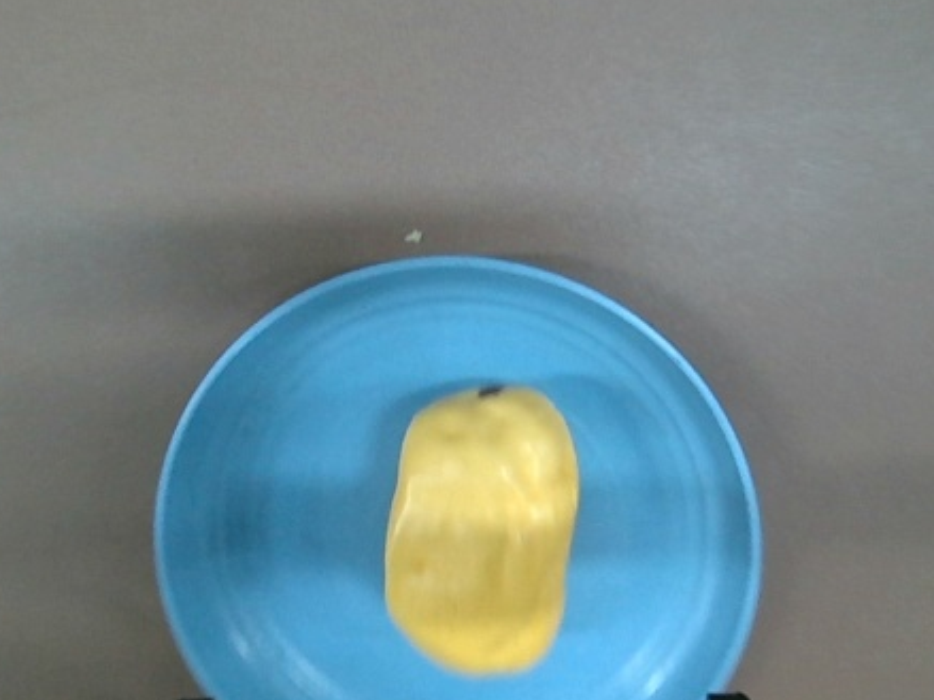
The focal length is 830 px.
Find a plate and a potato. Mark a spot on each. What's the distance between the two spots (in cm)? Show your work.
Plate: pixel (258, 601), depth: about 28.8 cm
Potato: pixel (481, 530), depth: about 23.7 cm
Difference across the image: about 8.7 cm
Depth difference = 28.8 - 23.7 = 5.1 cm
Total distance = sqrt(difference across the image^2 + depth difference^2) = sqrt(8.7^2 + 5.1^2) = 10.1 cm
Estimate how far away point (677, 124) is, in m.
0.256
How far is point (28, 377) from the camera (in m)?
0.285
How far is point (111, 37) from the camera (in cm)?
25.7
